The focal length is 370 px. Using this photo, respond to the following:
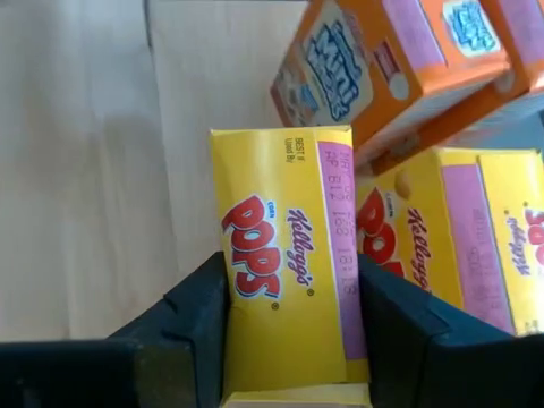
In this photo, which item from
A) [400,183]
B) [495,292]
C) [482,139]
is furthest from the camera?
[482,139]

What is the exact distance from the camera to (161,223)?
25.8 centimetres

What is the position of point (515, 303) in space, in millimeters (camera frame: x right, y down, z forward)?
(72, 30, 112)

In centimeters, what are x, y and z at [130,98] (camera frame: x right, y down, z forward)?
(-10.7, -8.0, 27.2)

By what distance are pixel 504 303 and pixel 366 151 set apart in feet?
0.332

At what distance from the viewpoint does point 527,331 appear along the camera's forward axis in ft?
0.365

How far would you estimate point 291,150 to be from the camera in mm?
89

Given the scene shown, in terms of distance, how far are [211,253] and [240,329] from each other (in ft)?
0.455

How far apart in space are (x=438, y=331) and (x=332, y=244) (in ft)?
0.099

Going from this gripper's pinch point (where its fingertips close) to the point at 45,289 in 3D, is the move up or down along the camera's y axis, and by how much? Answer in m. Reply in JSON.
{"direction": "down", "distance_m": 0.037}

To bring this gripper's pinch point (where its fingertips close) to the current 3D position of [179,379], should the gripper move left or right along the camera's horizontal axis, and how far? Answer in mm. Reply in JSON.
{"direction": "left", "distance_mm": 19}

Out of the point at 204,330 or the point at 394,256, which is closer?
the point at 204,330

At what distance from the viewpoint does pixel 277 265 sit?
8.4 centimetres

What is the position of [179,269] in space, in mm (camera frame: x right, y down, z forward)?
(-54, 38, 213)

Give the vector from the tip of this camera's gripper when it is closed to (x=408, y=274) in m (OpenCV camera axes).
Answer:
(0.045, 0.007, 0.029)

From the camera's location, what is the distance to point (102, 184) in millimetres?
254

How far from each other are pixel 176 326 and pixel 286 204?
3.7 cm

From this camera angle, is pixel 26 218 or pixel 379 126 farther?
pixel 26 218

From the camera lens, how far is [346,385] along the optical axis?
8.0 cm

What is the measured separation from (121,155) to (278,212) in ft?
0.691

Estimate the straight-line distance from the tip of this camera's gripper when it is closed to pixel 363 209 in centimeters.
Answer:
7.5

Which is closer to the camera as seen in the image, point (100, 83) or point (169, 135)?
point (169, 135)

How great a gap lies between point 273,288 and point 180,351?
0.107ft

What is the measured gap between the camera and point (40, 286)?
0.758 feet

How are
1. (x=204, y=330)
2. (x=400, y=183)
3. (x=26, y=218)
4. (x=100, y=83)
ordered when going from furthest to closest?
(x=100, y=83) → (x=26, y=218) → (x=400, y=183) → (x=204, y=330)

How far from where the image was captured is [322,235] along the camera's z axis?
0.282 ft

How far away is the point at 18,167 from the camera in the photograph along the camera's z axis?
24.3 centimetres
